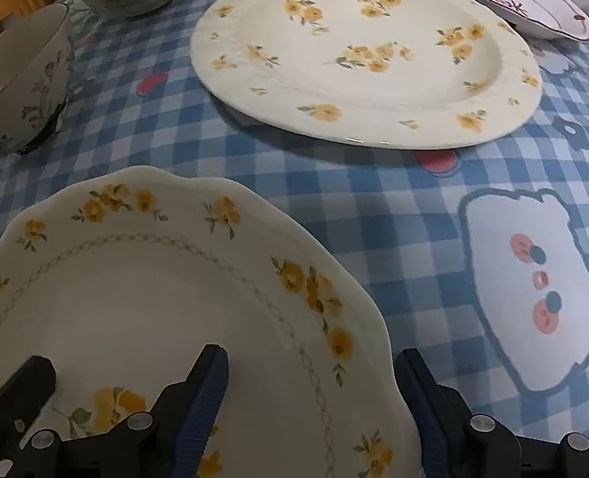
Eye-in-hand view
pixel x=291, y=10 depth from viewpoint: 207 millimetres
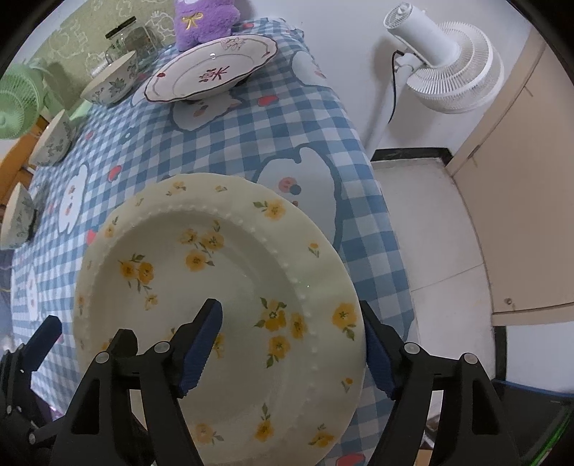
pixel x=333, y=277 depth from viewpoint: 99 millimetres
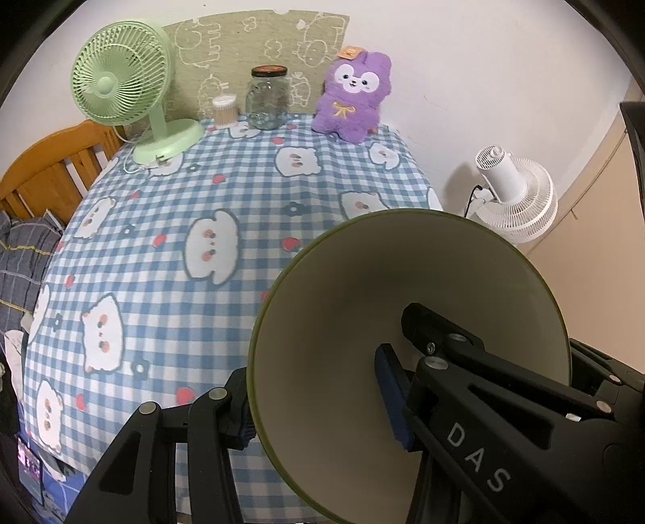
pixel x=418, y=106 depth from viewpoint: 486 millimetres
